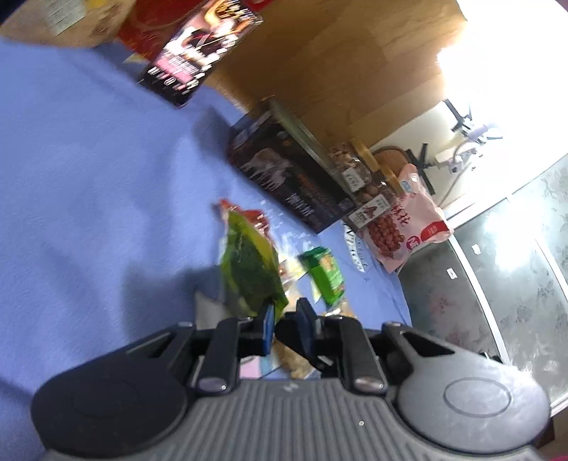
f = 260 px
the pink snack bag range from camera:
654 millimeters
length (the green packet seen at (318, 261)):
77 millimeters
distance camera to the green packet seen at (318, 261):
346 millimeters
